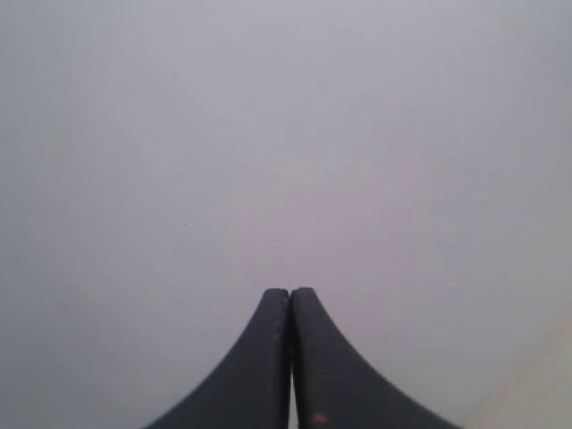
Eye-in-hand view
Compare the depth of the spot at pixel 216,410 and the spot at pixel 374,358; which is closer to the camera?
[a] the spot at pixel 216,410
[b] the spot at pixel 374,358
a
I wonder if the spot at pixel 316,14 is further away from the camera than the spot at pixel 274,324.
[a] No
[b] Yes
b
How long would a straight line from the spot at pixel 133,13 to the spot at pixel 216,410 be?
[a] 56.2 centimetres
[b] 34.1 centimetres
a
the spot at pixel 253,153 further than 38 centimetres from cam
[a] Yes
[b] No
a
